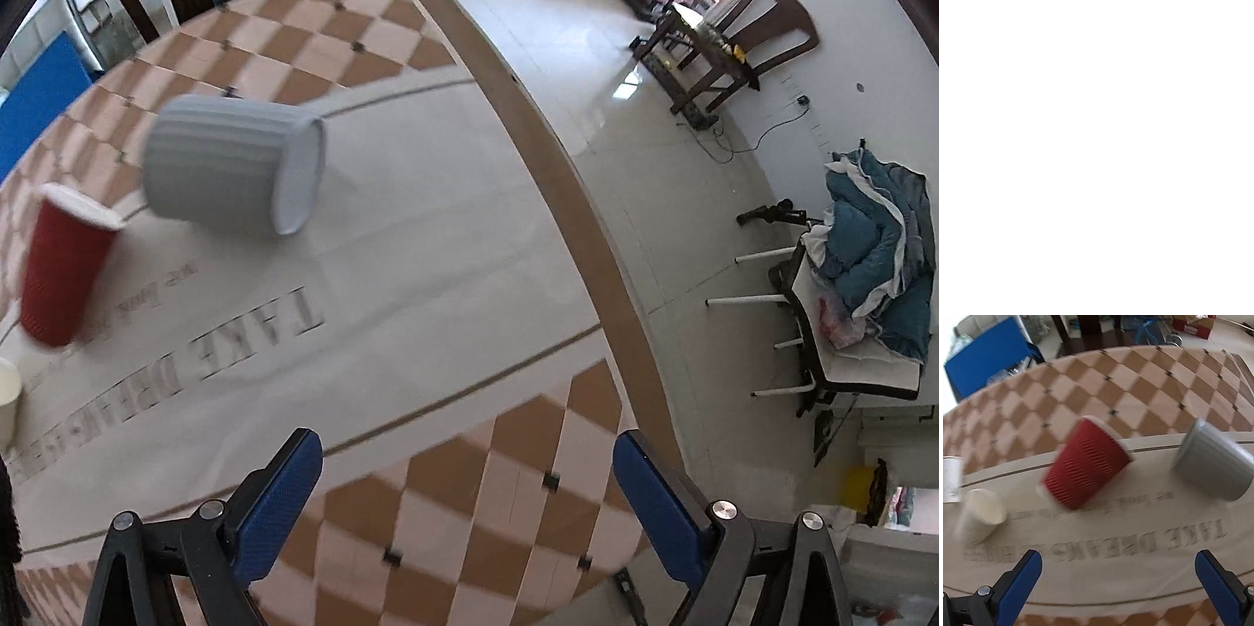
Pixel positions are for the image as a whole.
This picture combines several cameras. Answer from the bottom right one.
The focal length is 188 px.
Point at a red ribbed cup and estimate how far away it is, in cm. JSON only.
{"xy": [1087, 465], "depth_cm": 21.4}
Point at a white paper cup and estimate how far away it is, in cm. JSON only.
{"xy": [979, 514], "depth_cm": 22.1}
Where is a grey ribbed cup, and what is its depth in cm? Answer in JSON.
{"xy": [1215, 463], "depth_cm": 20.1}
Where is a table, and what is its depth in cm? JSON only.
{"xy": [1147, 382], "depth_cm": 30.6}
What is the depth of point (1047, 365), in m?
0.328
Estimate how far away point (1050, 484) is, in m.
0.221
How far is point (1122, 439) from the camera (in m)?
0.291
